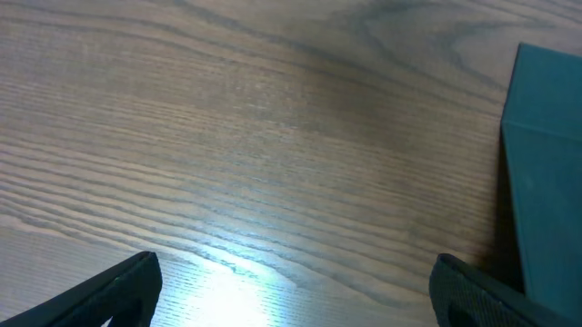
Between the point at x=178, y=215 and the point at x=296, y=183, what's the distance in centimeters? Format: JSON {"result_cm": 11.3}
Looking at this photo, what's the depth of the point at x=556, y=216 in centimeters? Format: JSON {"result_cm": 27.0}
Given 12 centimetres, is the point at x=178, y=215 nearer the camera than that? Format: JSON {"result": false}
Can you tell how far the point at x=296, y=183 is from the camera in centimeters? Format: JSON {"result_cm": 27.5}
Please tell me the depth of the point at x=319, y=61 as seen from the camera. Report lengths in centimeters. Format: JSON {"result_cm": 28.0}
Depth of the point at x=495, y=18 from the viewer in centimeters? Format: JSON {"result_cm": 28.1}
What depth would a depth sensor at the camera report for the point at x=545, y=94 in centimeters? Format: JSON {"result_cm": 27.6}
Distance of the point at x=545, y=94 relative to the point at x=495, y=18 in centimeters? Format: JSON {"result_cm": 8.7}
